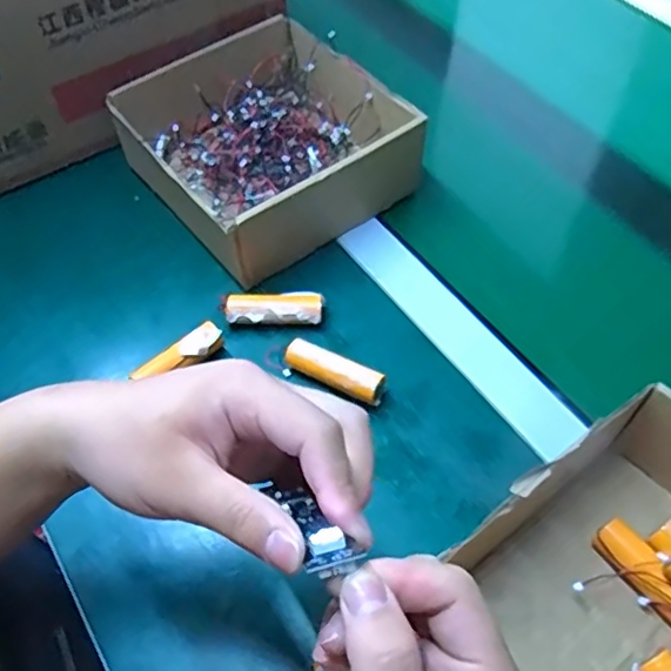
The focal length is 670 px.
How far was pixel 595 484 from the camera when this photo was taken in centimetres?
42.0

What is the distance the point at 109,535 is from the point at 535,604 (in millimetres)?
265

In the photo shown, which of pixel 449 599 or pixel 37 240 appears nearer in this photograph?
pixel 449 599

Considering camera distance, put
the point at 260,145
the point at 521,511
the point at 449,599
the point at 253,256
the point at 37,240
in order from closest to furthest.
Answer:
the point at 449,599 → the point at 521,511 → the point at 253,256 → the point at 260,145 → the point at 37,240

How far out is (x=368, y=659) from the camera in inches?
8.52

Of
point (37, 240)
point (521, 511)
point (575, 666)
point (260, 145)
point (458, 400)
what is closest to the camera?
point (575, 666)

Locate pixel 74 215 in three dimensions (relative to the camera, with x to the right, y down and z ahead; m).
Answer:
(-0.259, -0.117, 0.664)

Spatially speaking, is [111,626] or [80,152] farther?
[80,152]

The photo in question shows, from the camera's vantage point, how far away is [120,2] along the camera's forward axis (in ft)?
1.81

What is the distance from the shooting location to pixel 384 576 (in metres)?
0.24

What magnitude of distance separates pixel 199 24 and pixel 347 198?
22.0 centimetres

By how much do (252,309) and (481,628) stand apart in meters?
0.31

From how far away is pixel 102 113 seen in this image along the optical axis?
1.997 ft

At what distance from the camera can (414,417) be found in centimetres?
46.2

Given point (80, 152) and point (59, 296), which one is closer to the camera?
point (80, 152)

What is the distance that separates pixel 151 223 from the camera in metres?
0.70

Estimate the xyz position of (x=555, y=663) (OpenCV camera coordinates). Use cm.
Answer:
(12.2, 18.3, 36.4)

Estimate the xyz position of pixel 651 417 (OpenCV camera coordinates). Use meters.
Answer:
(0.188, 0.050, 0.408)

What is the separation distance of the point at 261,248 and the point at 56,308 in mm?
329

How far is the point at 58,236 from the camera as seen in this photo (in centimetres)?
67.3

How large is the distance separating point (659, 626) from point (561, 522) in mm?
76

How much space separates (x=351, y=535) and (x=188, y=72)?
0.48 m

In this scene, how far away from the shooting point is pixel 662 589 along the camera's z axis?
0.37m
